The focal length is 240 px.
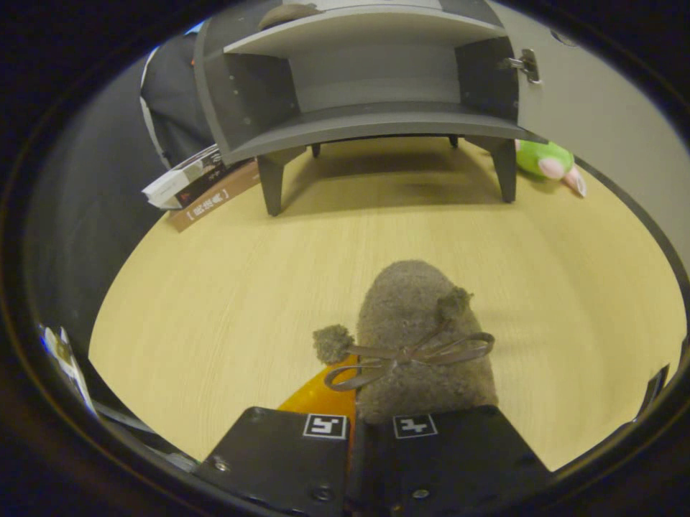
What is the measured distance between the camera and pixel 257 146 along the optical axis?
22.9 cm

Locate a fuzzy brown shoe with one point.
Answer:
(416, 323)

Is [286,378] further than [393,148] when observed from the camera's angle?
No

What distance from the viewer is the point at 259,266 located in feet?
0.904

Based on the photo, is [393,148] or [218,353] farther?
[393,148]

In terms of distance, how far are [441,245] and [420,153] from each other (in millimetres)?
320

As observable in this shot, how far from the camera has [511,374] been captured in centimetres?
11.5

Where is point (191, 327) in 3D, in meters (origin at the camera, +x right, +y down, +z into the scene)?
(-0.182, 0.089, 0.222)

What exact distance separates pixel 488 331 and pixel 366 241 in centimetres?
17.2

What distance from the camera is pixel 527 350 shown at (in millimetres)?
123

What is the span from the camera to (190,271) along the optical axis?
0.304 metres

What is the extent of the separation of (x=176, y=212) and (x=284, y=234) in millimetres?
271

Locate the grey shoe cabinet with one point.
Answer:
(361, 108)

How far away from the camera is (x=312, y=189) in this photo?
15.50 inches

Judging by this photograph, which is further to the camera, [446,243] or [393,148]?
[393,148]

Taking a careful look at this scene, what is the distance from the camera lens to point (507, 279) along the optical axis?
0.182 m

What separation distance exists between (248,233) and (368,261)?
200mm

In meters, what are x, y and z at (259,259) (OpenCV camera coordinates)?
(-0.108, 0.001, 0.286)

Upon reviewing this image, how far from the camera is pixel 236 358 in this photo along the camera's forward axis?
18.1cm
